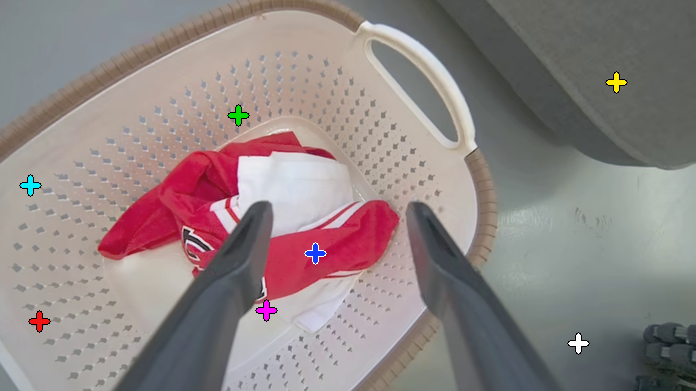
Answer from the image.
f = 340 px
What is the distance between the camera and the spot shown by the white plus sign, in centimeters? 38.1 centimeters
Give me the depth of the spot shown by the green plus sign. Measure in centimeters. 28.4 centimeters
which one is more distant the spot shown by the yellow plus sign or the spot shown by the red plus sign The spot shown by the yellow plus sign
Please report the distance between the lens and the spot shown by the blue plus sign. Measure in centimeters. 27.6 centimeters
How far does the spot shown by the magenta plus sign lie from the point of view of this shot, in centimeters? 29.7 centimeters
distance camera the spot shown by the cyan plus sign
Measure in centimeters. 17.6 centimeters
